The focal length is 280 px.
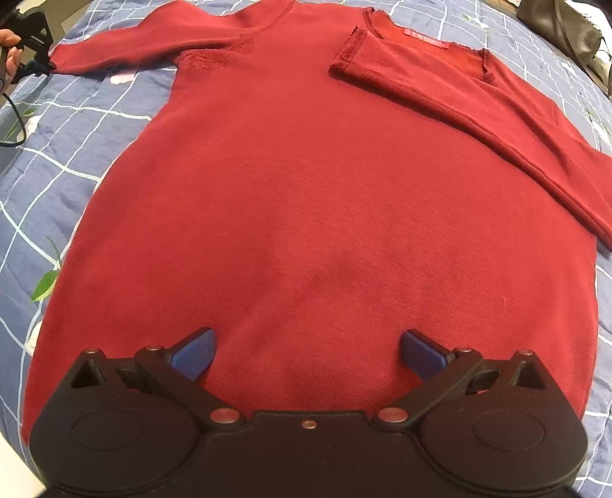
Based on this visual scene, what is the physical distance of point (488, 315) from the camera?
0.14 meters

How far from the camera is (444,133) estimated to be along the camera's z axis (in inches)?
7.34

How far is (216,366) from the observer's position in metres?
0.13

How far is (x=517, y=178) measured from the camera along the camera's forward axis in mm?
179

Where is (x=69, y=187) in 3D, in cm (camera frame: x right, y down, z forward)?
(-19.2, -6.1, 16.2)

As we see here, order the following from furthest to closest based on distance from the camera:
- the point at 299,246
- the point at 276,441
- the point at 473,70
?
the point at 473,70 → the point at 299,246 → the point at 276,441

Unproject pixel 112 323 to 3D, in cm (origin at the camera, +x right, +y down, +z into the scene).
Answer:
(-10.9, 3.3, 12.9)

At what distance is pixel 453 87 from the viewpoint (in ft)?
0.69

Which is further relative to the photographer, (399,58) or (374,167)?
(399,58)

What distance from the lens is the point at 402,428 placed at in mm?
52

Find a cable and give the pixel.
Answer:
(23, 127)

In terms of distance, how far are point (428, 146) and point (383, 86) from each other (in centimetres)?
6.4

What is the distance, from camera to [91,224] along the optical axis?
0.479ft

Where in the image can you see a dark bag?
(562, 34)

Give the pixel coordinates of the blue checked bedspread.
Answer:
[77, 126]

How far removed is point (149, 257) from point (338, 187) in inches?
4.57

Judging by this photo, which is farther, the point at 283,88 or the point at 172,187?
the point at 283,88

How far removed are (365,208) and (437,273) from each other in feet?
0.18

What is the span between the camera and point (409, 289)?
14.5 centimetres

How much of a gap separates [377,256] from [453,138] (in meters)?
0.12
